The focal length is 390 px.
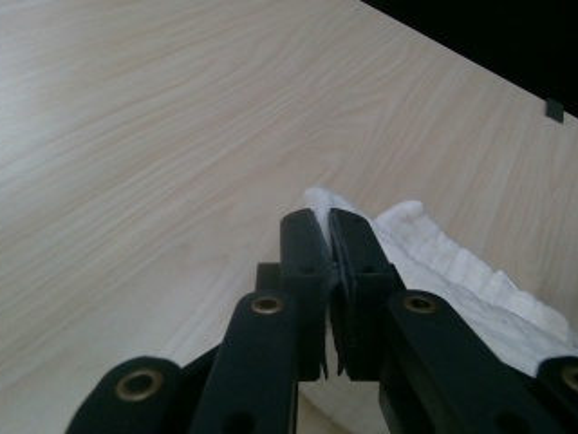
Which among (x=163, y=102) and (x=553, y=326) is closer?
(x=553, y=326)

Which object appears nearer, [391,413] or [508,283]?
[391,413]

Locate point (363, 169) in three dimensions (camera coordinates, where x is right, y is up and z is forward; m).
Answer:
(0.057, 0.037, 0.300)

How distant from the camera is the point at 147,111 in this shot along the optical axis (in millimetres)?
278

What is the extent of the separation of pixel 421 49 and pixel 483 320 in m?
0.384

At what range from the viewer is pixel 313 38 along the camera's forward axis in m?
0.412

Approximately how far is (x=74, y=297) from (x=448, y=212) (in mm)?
251

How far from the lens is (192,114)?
0.288m

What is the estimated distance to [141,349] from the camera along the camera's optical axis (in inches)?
6.97

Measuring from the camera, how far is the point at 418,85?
1.342ft

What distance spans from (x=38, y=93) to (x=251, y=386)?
0.285 meters

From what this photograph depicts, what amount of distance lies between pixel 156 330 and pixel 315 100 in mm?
236

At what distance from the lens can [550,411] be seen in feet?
0.182

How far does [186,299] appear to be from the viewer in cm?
19.8

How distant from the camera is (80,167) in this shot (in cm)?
23.2

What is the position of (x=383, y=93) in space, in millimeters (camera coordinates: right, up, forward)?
(92, 120, 381)

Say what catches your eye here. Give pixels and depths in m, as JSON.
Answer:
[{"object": "towel", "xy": [461, 272], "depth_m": 0.237}]
